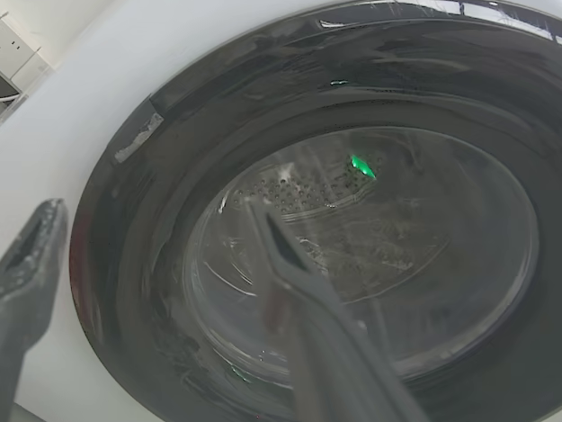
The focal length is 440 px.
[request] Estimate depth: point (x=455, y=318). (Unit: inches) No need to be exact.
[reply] 19in
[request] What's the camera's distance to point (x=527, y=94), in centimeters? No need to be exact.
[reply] 33cm
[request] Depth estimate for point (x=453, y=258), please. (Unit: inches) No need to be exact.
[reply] 19in
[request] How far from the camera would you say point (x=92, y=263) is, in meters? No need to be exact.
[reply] 0.35m
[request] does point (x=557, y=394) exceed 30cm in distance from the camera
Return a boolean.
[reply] True
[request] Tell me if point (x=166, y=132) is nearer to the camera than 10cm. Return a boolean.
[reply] False
